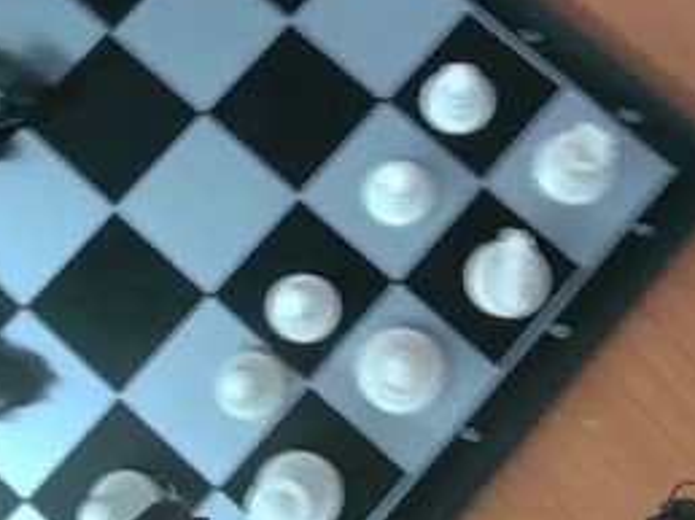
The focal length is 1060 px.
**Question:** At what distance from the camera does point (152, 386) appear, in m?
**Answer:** about 0.254 m

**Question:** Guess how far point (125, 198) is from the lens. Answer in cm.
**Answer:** about 25.9 cm

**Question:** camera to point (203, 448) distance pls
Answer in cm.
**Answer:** about 25.1 cm

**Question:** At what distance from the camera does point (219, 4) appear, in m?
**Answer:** about 0.264 m

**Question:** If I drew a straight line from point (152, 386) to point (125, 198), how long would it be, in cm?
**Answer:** about 4.6 cm

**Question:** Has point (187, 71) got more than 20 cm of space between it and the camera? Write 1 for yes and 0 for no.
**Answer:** 1

